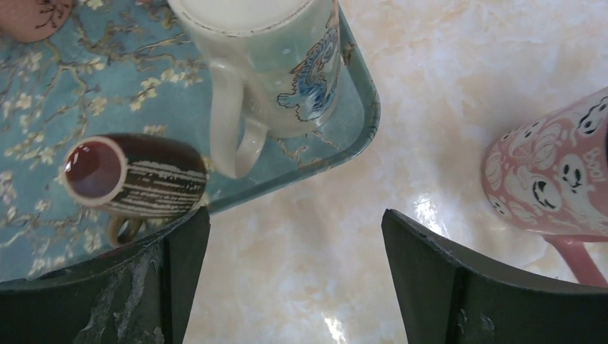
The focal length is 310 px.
On which side should I place a label so it stays clear of the tray near (112,77), right or left? Right
From which side should air be blown at the dark brown mug to move it toward the photo's middle, right or left? Left
If the handle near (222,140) slid a bit rightward in the camera's view, would the room between it and the gripper become smaller or larger? Smaller
If I add a logo on one half, which half keeps it off the dark brown mug, left or right? Right
